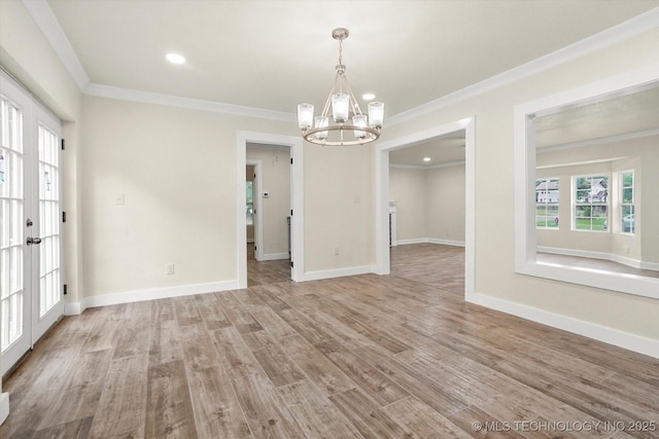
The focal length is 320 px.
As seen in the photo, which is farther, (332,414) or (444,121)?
(444,121)

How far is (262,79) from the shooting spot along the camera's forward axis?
3412mm

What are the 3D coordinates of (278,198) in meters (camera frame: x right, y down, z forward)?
(-1.17, -0.47, 7.26)

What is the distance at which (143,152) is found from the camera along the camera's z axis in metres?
3.84

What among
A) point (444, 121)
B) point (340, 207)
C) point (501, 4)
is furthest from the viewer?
point (340, 207)

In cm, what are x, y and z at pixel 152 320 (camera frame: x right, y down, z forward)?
(-177, 101, 317)

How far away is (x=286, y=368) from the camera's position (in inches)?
86.7

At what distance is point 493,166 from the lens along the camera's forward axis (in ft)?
11.4

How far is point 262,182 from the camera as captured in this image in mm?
7059

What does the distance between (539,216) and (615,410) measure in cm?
772

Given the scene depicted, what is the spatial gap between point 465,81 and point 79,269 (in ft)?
15.5

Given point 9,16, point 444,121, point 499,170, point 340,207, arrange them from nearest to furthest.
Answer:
point 9,16, point 499,170, point 444,121, point 340,207

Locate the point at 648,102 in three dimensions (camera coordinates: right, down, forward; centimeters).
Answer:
(412, -152, 408)

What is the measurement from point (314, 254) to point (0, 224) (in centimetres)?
351

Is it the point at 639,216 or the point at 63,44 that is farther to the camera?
the point at 639,216

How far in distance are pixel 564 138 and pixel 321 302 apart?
19.8ft

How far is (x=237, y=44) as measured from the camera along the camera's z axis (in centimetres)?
269

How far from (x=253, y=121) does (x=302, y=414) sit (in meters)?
3.82

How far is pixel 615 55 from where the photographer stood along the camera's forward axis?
2.53 meters

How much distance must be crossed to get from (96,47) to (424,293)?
4.35 meters

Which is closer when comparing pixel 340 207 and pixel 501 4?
pixel 501 4

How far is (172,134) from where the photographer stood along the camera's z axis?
399 cm

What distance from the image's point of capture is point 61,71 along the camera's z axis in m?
2.81
